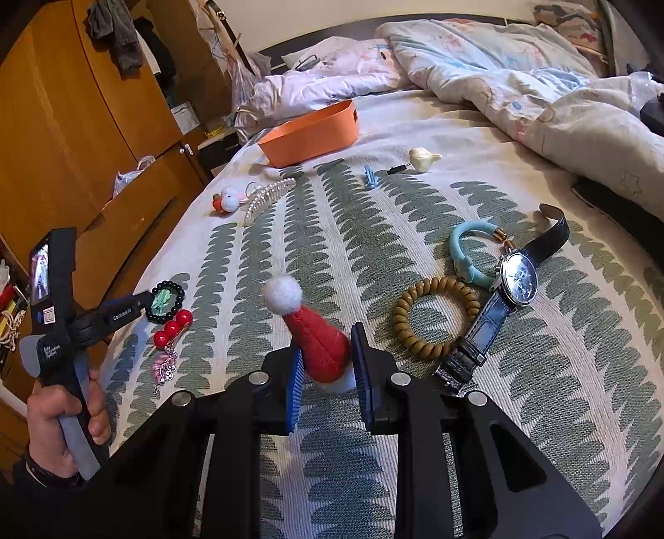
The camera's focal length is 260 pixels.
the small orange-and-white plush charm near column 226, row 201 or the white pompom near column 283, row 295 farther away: the small orange-and-white plush charm
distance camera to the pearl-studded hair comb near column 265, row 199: 0.37 metres
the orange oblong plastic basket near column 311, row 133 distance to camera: 0.41 metres
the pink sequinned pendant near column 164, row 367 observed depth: 0.20 metres
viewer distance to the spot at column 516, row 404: 0.10 metres
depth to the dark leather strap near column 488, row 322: 0.13 metres
